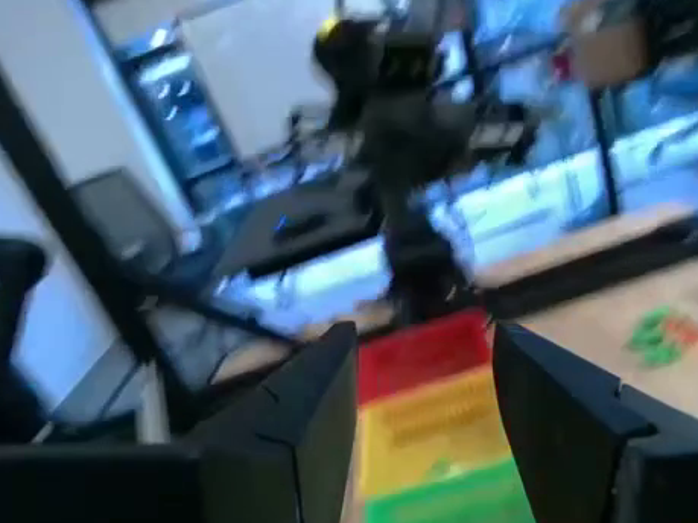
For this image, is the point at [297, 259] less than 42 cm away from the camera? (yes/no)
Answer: No
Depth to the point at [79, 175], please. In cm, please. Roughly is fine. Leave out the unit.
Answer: 329
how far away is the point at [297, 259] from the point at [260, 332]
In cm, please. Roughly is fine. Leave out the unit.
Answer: 43
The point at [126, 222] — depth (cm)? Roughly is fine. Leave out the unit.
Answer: 260
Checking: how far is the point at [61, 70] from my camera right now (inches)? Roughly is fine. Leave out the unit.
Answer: 125
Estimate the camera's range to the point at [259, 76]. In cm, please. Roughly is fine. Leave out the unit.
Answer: 303
